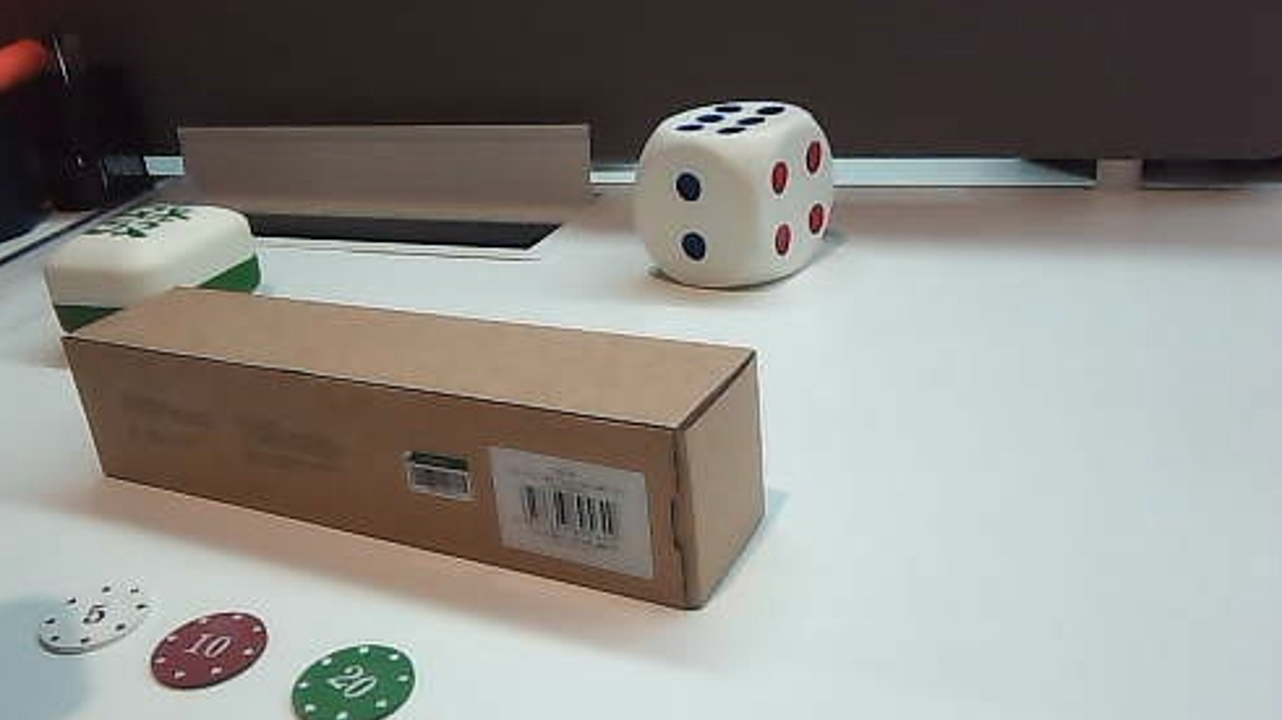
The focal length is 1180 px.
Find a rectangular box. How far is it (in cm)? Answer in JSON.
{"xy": [586, 457], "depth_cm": 38.1}
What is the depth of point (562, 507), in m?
0.395
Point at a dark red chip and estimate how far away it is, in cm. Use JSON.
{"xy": [210, 648], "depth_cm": 40.2}
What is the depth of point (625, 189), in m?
0.821
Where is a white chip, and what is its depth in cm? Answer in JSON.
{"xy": [92, 619], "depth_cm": 42.9}
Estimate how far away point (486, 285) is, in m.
0.686
